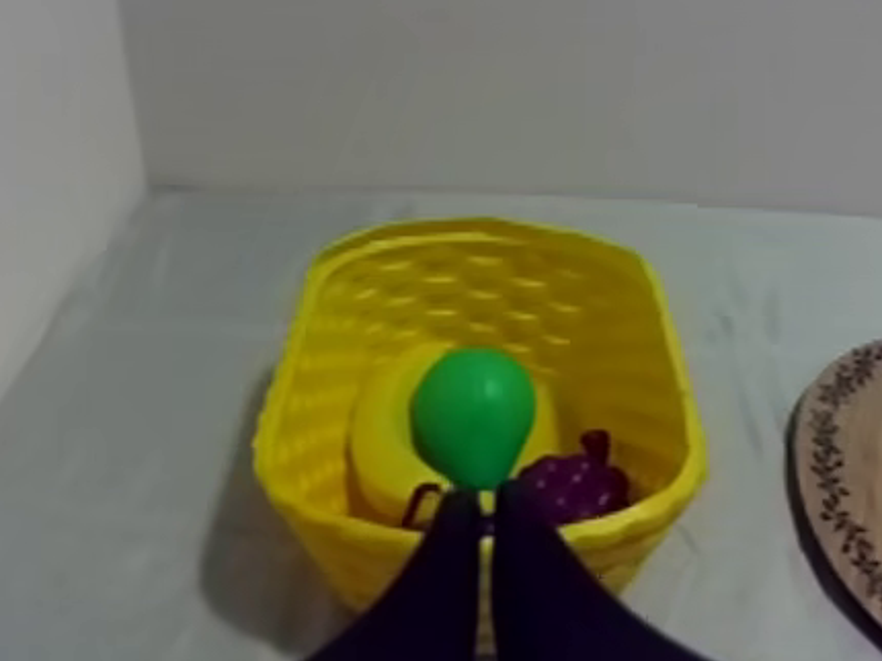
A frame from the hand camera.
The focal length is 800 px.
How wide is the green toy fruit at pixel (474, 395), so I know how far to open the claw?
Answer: Around 6.4 cm across.
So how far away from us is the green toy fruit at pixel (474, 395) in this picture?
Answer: 40.6 cm or so.
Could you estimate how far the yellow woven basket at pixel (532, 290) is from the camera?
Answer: I'd say 46.5 cm.
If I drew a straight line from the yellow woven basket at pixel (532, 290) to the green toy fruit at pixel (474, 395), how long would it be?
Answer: Roughly 8.8 cm in a straight line.
